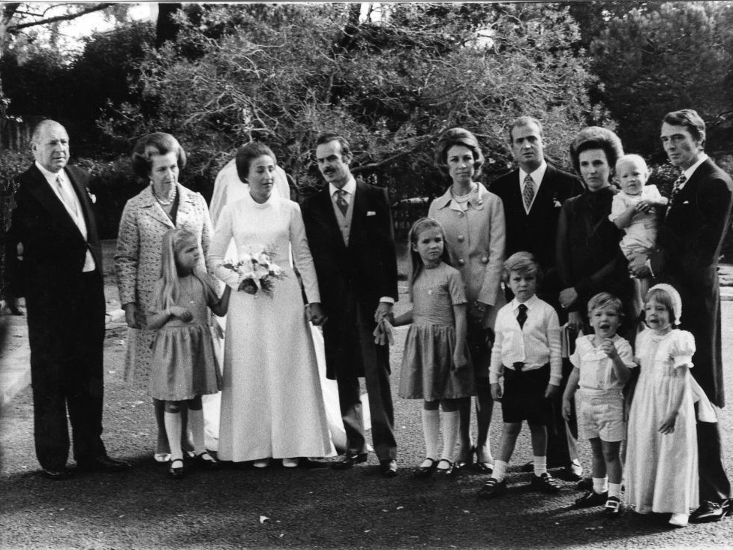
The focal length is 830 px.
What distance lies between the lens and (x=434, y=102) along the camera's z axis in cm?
598

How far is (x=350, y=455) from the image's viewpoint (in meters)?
5.70

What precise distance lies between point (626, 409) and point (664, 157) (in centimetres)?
155

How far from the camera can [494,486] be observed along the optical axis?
5.06m

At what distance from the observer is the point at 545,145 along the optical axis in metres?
5.75

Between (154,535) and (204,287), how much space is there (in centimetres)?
167

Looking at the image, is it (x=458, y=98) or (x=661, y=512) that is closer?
(x=661, y=512)

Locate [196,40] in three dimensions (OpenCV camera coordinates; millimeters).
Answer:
(-1237, -1706, 6050)

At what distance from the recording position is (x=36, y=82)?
5733mm

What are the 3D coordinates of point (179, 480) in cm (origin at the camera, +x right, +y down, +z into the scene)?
(-122, 134, 544)

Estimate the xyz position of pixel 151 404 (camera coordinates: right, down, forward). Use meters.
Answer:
(-1.78, 1.07, 6.89)

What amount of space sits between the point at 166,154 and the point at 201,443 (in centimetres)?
199

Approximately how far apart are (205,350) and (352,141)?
183 cm

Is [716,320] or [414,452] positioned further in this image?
[414,452]

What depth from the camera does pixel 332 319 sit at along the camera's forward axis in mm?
5680

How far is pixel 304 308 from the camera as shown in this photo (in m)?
5.74

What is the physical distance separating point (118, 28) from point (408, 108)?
6.92ft

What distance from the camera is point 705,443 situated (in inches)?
188

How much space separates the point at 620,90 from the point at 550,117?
0.50 m

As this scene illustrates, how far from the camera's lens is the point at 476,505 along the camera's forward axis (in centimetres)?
500
